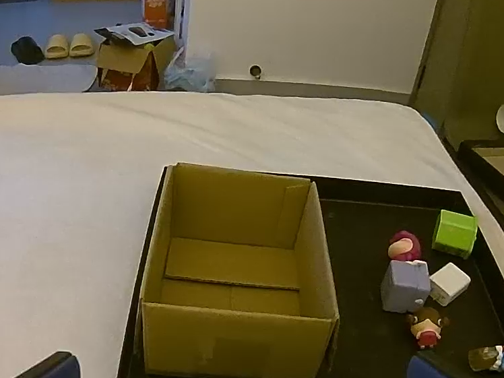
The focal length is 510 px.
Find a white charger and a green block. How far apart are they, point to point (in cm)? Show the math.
White charger: at (449, 283), depth ~ 49.7 cm
Green block: at (455, 232), depth ~ 53.3 cm
Offset in the image plane ~ 5.8 cm
Depth offset = 53.3 - 49.7 = 3.6 cm
Straight-line distance = sqrt(offset in the image plane**2 + depth offset**2) = sqrt(5.8**2 + 3.6**2) = 6.8 cm
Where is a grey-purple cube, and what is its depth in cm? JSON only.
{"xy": [405, 285], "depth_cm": 46.0}
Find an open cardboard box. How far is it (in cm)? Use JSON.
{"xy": [235, 285], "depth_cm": 47.7}
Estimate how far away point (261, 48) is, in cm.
159.7
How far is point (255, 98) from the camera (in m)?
0.789
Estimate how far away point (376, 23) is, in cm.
155.3
